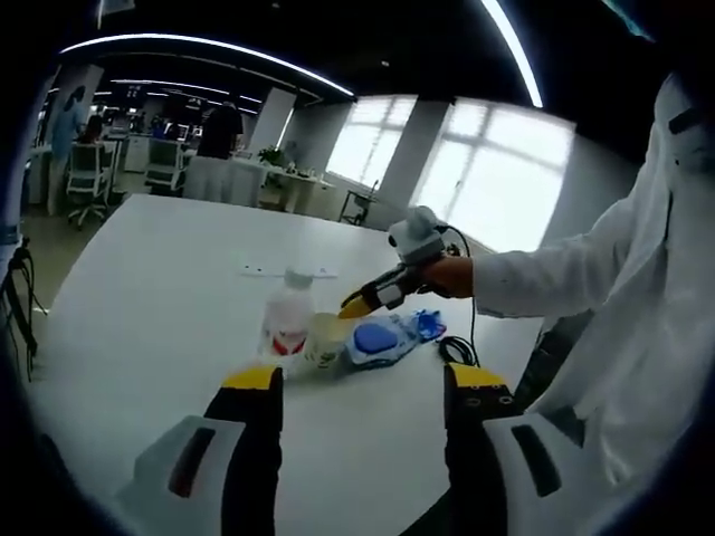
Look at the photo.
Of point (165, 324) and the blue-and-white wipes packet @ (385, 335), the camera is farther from the blue-and-white wipes packet @ (385, 335).
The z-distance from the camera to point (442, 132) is 270 cm.
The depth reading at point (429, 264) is 33 cm.
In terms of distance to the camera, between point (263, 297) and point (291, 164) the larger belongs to point (291, 164).
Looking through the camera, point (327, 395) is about 31 cm away.
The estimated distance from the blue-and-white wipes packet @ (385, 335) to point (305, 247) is 46 cm.
